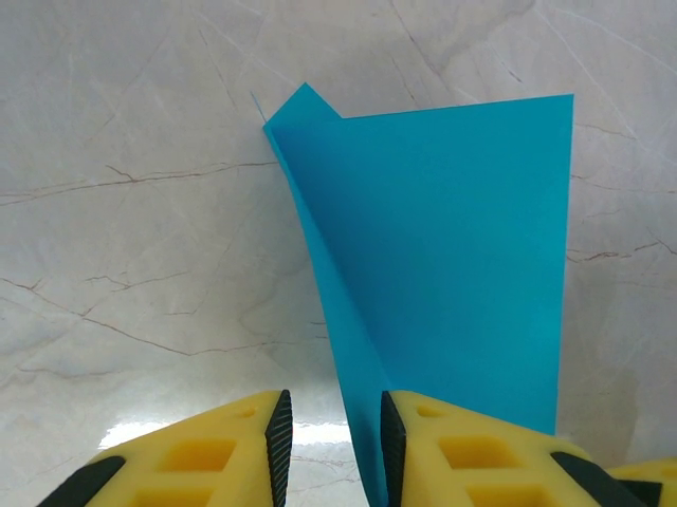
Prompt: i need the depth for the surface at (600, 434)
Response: Approximately 14.3 cm

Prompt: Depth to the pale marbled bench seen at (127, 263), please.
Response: Approximately 11.4 cm

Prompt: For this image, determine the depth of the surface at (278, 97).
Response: Approximately 11.7 cm

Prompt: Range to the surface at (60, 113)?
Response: Approximately 10.9 cm

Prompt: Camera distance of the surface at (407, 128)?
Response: Approximately 12.2 cm

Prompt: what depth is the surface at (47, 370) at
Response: Approximately 11.3 cm

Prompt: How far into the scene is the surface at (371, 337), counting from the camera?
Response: Approximately 12.7 cm

